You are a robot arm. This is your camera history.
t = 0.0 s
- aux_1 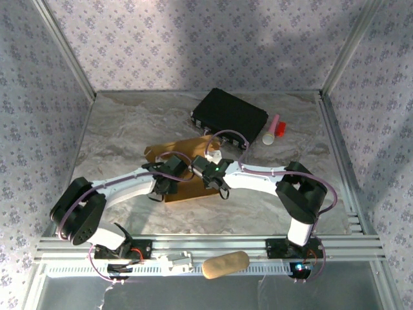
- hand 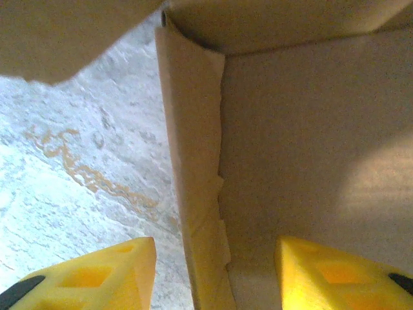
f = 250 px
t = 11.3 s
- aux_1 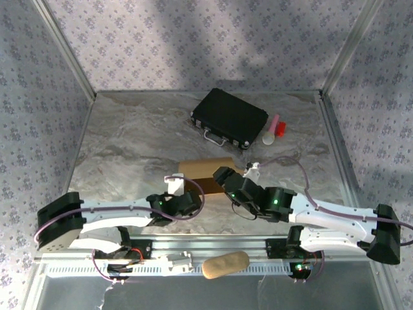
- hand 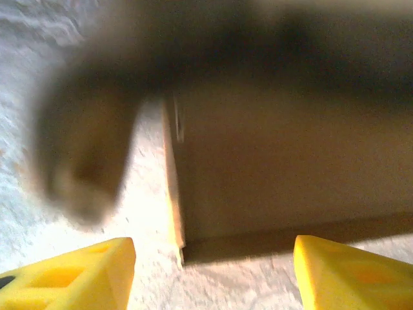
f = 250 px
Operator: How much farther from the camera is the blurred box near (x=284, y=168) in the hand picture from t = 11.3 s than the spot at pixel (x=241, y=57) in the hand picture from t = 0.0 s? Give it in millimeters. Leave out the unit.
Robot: 64
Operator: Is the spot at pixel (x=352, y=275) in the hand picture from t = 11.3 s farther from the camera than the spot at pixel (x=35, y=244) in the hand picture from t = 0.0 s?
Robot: no
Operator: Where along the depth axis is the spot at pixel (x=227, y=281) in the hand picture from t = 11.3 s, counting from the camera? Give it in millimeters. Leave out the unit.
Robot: 141
